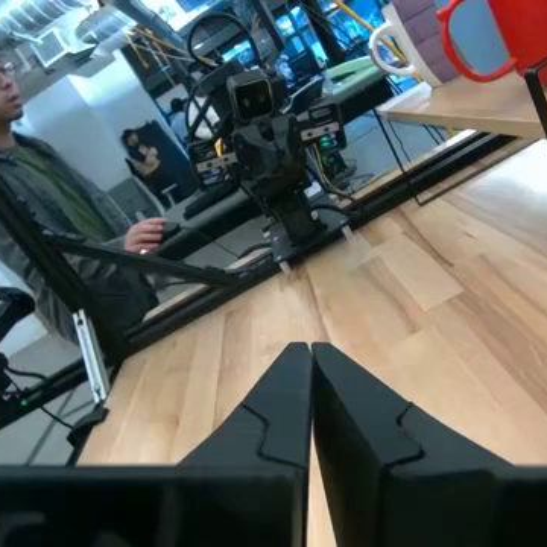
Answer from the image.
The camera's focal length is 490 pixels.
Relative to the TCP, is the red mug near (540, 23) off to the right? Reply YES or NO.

YES.

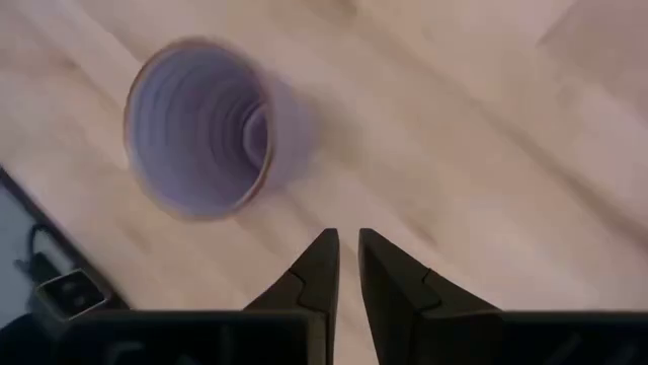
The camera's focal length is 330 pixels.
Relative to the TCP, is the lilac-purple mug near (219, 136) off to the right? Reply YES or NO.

NO.

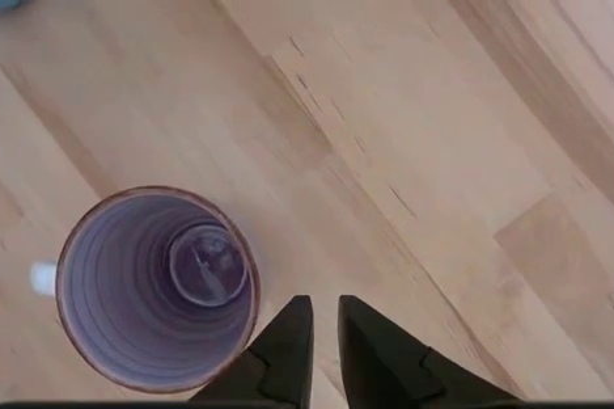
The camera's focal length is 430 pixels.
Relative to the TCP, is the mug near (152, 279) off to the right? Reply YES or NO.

NO.

